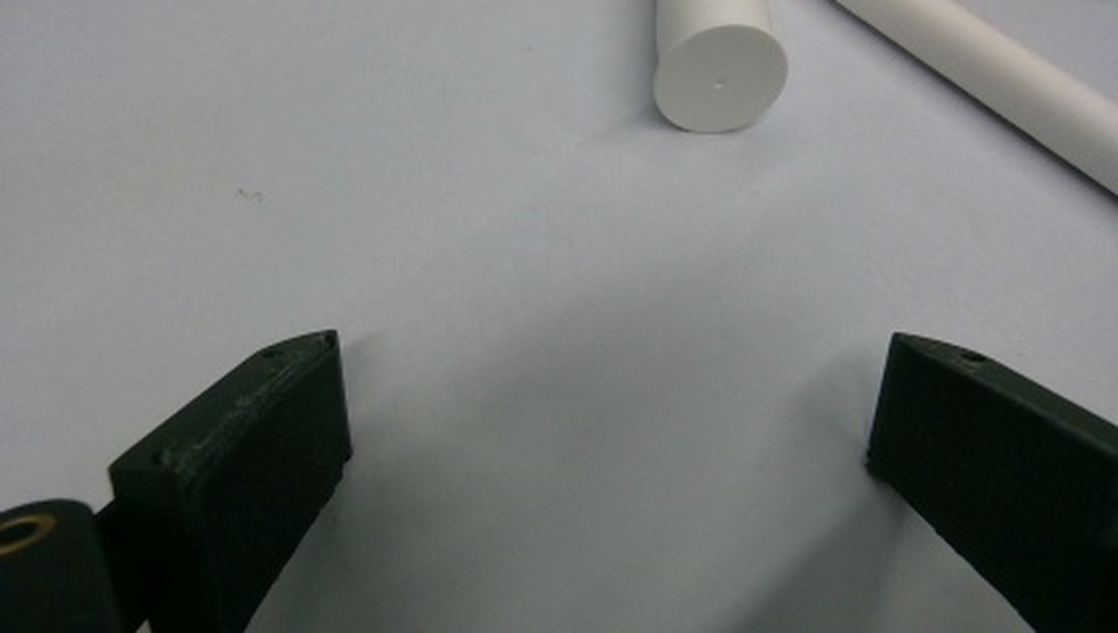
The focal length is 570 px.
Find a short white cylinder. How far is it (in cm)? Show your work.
Location: (723, 59)
Edges: (660, 65), (787, 65)
Span in pixels = 787 - 660 = 127 px
Physical span: about 2.5 cm
Distance from the camera = focal length * physical span / span in pixels = 570 * 2.5 / 127 = 11.2 cm
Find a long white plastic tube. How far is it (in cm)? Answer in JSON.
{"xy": [1045, 101], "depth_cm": 12.0}
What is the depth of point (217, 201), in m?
0.123
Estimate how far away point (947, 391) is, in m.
0.071
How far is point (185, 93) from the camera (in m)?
0.138
